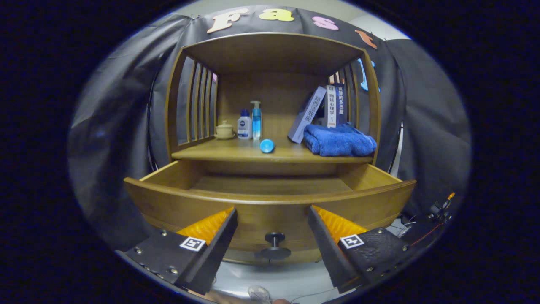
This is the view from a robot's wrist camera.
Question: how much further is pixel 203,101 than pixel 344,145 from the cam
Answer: 0.158 meters

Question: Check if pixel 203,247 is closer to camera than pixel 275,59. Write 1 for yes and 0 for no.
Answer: 1

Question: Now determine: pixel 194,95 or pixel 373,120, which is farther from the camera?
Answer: pixel 194,95

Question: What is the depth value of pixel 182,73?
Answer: 0.490 meters

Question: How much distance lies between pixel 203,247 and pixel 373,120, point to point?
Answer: 0.428 meters

